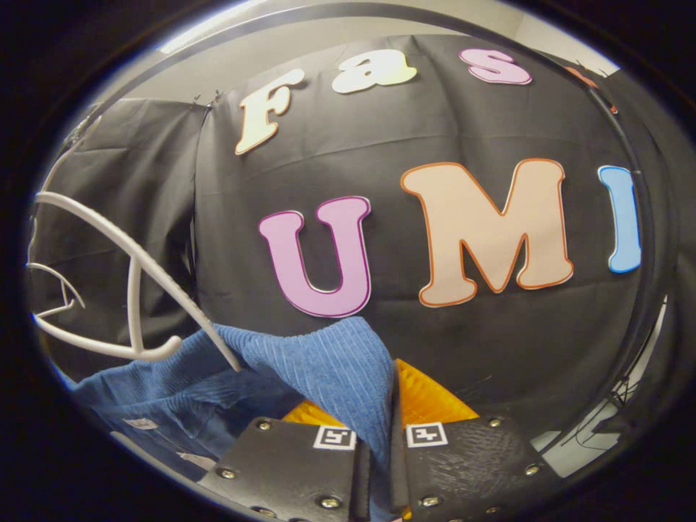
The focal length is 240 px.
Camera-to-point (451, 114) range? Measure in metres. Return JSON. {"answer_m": 0.377}
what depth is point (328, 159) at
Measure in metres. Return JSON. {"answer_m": 0.484}
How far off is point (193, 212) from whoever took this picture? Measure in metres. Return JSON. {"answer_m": 0.651}
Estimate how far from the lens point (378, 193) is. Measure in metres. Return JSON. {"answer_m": 0.448}
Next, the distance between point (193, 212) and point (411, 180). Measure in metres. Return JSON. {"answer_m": 0.702}
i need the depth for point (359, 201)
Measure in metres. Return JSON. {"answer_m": 0.452}
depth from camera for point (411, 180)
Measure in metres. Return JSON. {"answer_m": 0.408}
